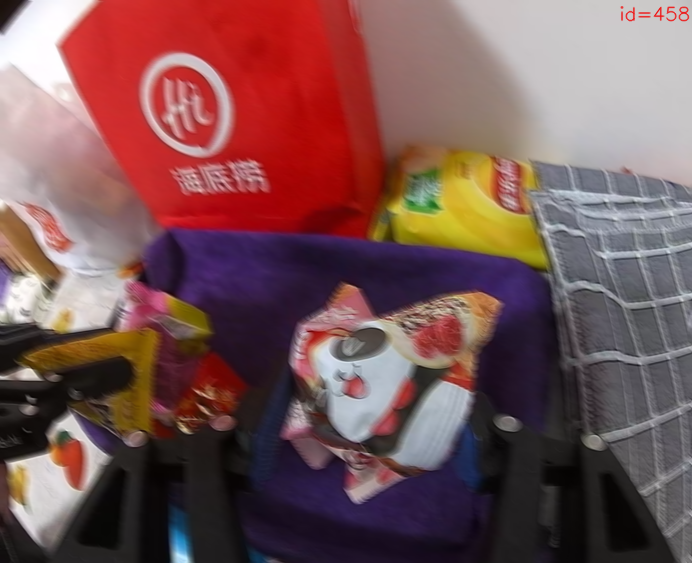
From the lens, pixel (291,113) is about 157 mm away.
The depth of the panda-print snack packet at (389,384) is 80 mm.
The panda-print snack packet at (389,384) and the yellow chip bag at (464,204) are 178 mm apart.
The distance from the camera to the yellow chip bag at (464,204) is 216 mm.
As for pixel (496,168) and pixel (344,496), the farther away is pixel (496,168).
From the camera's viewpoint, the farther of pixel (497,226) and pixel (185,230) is pixel (185,230).
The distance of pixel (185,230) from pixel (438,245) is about 229 mm.
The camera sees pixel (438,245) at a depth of 217 mm.
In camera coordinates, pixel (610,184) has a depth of 179 mm.
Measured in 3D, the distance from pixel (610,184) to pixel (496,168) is 107 mm.
